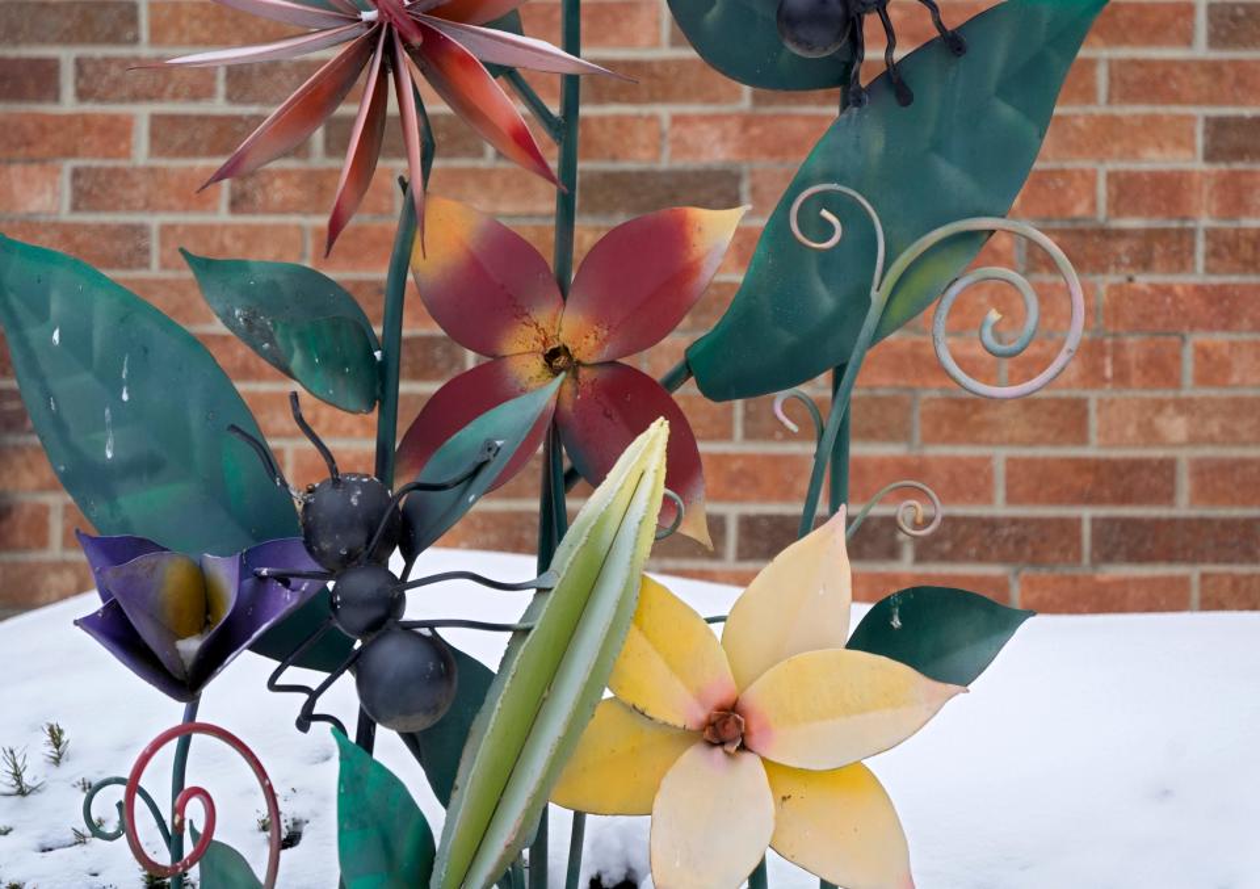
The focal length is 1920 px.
depth of the red metal flower located at (568, 335) -> 1.5 m.
please estimate depth for the purple metal flower located at (188, 607) -> 1.4 m.
I'd like the distance from the camera to the metal ant sculpture located at (373, 591). -> 1.3 m.
Distance, the metal ant sculpture located at (373, 591) to the red metal flower located at (568, 335)? -> 0.3 m.
Report the depth value at the metal flower sculpture located at (757, 729). -> 1.4 m.
I want to know how far pixel (830, 351) is from the camera. -> 1.5 m.
If I'm looking through this camera, how far away is pixel (793, 764)? -> 1.4 m.
